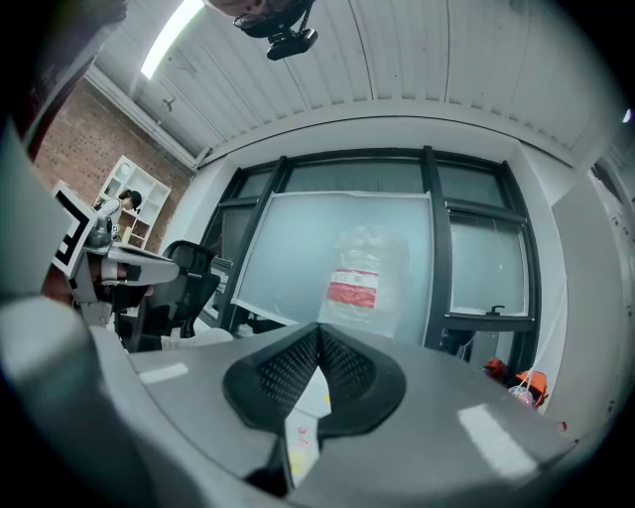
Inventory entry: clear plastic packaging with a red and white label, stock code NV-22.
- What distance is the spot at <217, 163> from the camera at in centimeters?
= 201
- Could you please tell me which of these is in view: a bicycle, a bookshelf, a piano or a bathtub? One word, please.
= Bookshelf
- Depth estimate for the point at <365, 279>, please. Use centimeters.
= 41
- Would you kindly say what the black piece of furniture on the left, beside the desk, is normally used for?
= It is an office chair, normally used for sitting on at a desk.
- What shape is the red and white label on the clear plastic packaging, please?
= Roughly rectangular
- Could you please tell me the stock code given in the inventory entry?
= The stock code given is NV-22.
